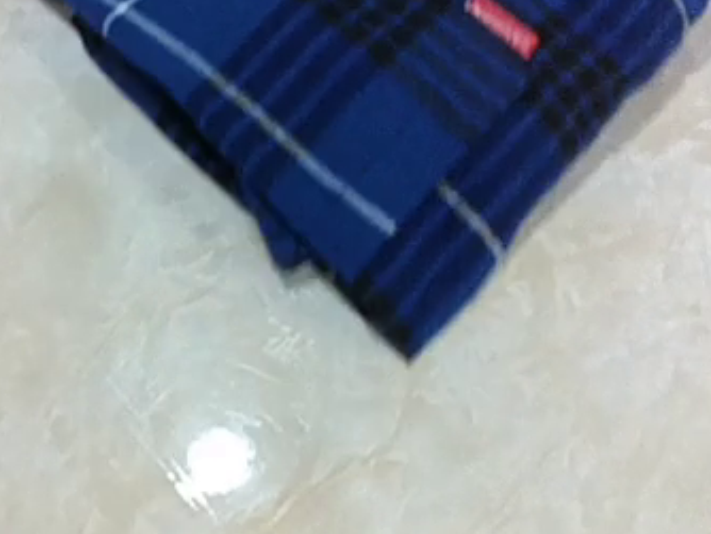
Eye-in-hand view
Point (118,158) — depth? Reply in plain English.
23.7 cm.
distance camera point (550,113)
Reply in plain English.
Estimated at 21.3 cm.
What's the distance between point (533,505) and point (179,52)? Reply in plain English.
About 17.6 cm.
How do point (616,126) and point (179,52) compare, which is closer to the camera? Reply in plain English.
It looks like point (179,52) is nearer.
